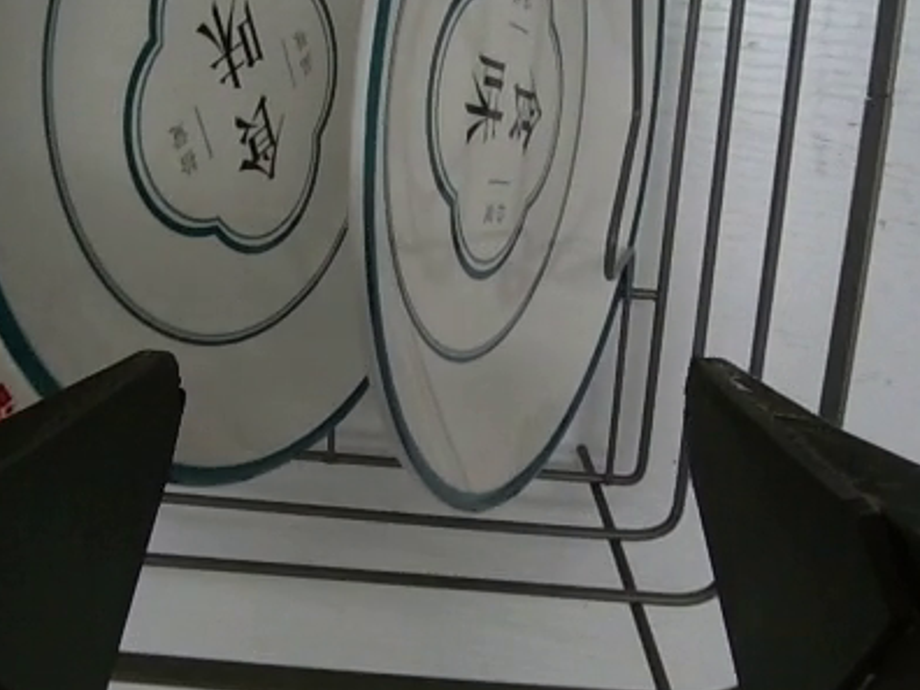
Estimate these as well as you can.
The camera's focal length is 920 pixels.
Q: Must the jaws be moved left so they line up with the rack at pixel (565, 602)? Write 1 for yes and 0 for no.
A: 0
Q: how far forward along the approach axis is the rack relative to the finger tips
No need to be exact. Spell it out.
A: three centimetres
